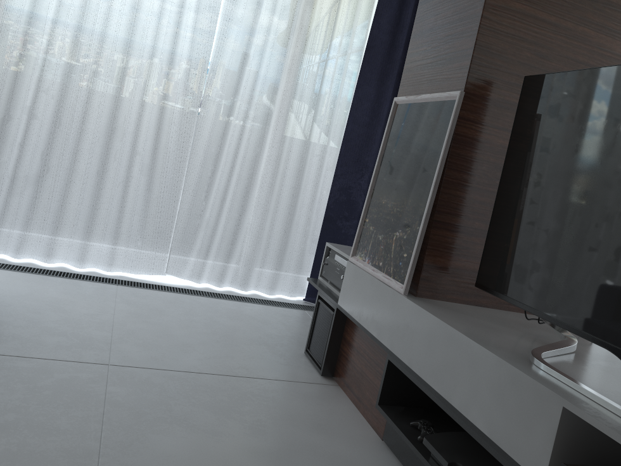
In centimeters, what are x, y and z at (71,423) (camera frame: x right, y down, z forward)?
(-68, 53, 164)

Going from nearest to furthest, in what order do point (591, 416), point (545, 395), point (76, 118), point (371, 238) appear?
point (591, 416)
point (545, 395)
point (371, 238)
point (76, 118)

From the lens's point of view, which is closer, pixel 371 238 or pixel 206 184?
pixel 371 238

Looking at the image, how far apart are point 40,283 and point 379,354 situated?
1739 millimetres

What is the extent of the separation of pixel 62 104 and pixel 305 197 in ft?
4.88

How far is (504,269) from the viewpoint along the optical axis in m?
1.73

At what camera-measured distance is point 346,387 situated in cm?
229

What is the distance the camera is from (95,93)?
3.02 m

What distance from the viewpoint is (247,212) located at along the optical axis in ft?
11.1

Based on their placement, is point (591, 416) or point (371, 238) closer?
point (591, 416)

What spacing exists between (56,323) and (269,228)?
4.77 feet

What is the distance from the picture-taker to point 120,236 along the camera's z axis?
320 cm

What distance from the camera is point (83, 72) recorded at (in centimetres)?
301

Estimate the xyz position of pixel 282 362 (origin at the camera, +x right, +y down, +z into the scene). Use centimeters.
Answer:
(-12, 56, 247)

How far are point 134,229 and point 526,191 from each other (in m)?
2.28

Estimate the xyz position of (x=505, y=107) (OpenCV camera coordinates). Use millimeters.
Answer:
(665, -427, 1877)

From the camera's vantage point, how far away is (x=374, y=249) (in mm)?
2167

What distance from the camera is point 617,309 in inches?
52.5

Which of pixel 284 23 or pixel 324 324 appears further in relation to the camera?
pixel 284 23

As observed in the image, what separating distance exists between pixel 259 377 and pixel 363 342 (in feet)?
1.42

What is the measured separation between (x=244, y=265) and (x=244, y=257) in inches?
2.0

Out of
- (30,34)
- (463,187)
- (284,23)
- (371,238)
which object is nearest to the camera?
(463,187)

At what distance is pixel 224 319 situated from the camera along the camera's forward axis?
113 inches
